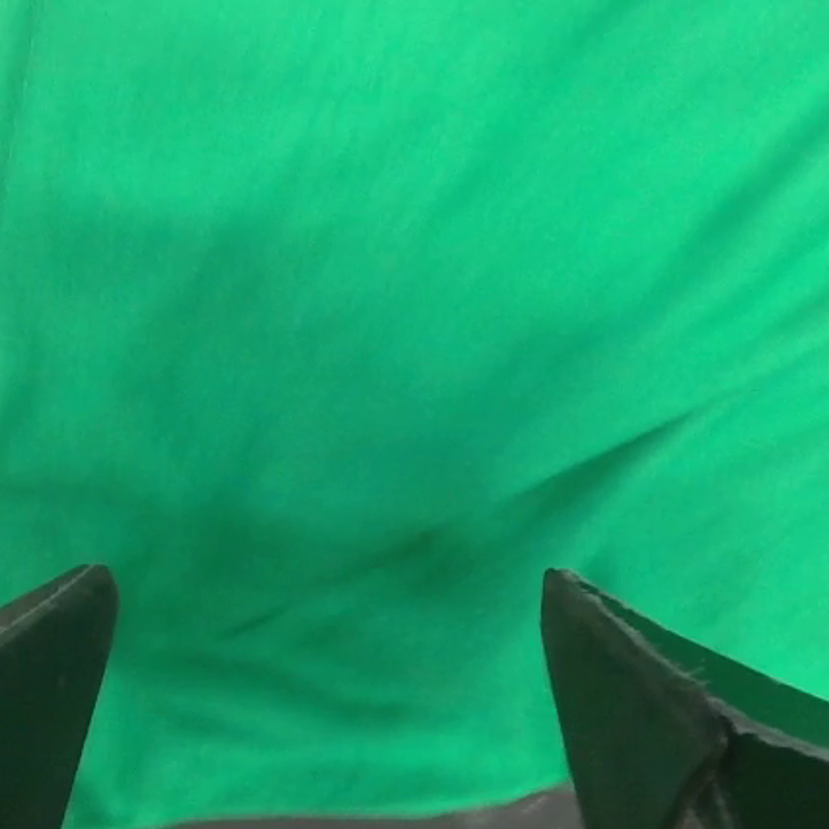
Along where the gripper points, the separation between its tips and the green cloth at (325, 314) is 50 mm.
